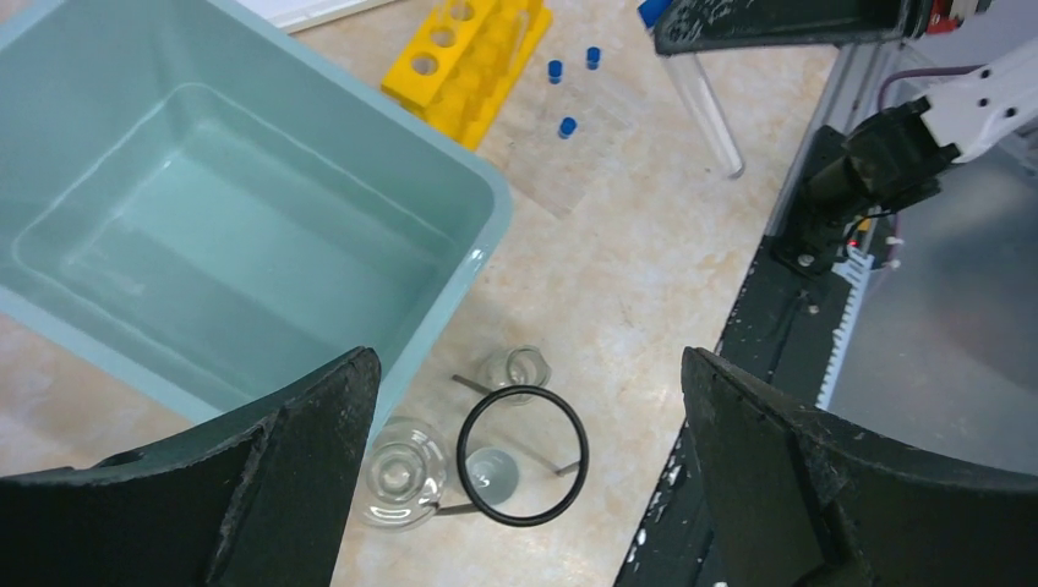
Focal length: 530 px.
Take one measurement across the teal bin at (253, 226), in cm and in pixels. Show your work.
Actual size ≈ 21.1 cm
Opposite edges: (104, 369), (303, 48)
Size in the image = √((303 - 104)² + (369 - 48)²) = 378 px
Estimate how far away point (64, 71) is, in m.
0.314
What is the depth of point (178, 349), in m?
0.385
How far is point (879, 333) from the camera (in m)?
0.559
